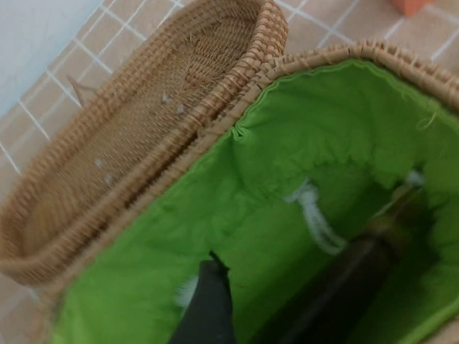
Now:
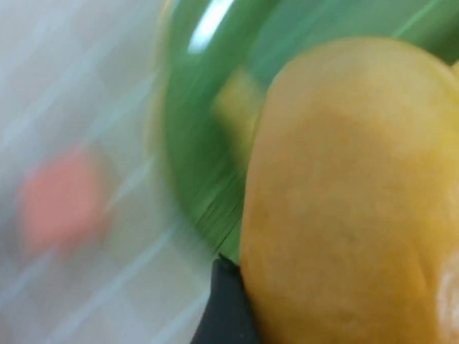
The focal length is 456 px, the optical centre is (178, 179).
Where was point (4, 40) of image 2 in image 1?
out of view
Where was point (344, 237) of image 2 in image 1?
out of view
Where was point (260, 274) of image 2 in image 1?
moved
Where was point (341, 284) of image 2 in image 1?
out of view
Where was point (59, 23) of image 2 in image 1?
out of view
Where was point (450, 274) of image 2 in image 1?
out of view
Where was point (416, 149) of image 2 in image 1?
out of view
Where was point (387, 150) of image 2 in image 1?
out of view
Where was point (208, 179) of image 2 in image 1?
out of view
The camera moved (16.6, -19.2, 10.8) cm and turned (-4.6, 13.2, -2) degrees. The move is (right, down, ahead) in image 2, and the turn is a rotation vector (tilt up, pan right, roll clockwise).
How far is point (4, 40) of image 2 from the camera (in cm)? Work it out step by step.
Same point in image 1: out of view, so can't triangulate
Estimated depth ≈ 33.9 cm
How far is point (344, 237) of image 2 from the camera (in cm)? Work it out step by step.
Same point in image 1: out of view, so can't triangulate
Estimated depth ≈ 8.5 cm
